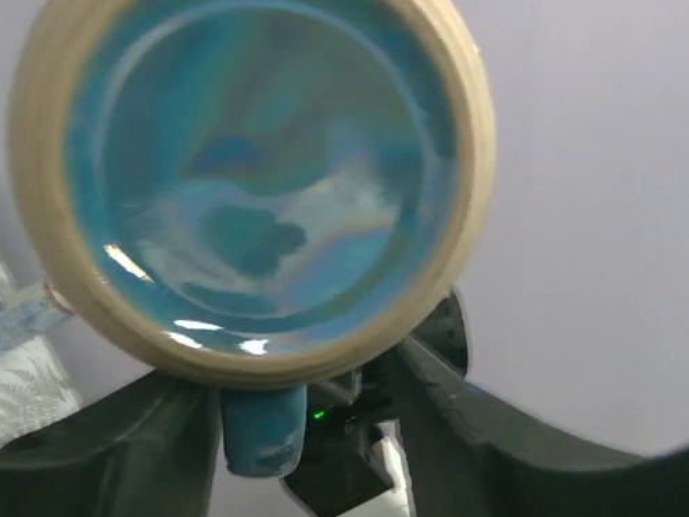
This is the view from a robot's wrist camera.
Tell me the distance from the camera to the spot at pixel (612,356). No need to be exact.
672 millimetres

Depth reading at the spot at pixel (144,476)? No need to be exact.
73 millimetres

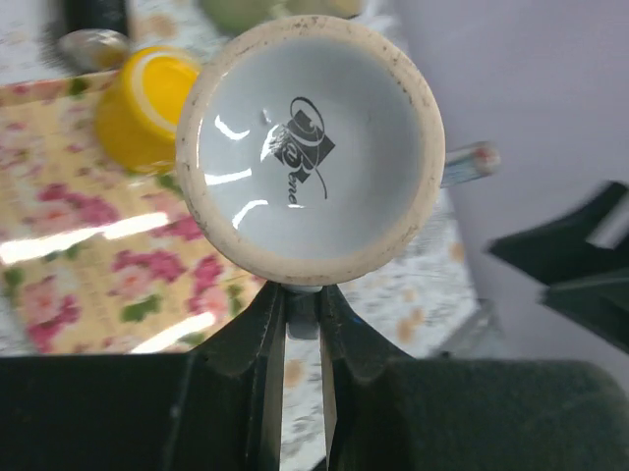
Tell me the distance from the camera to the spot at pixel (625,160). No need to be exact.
556 millimetres

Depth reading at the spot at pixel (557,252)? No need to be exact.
306 millimetres

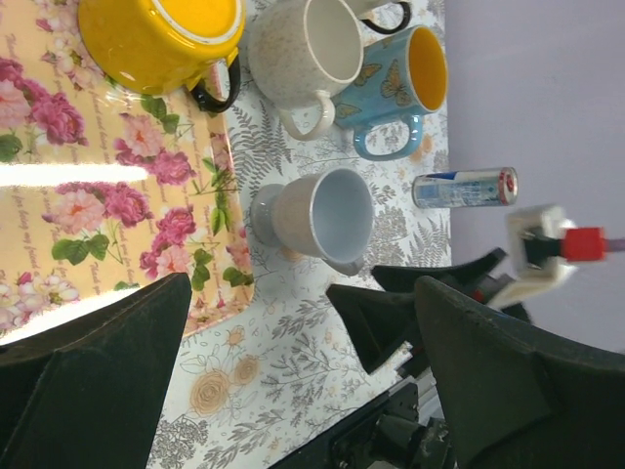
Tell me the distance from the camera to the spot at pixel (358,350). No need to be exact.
303 millimetres

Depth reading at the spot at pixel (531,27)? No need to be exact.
584 millimetres

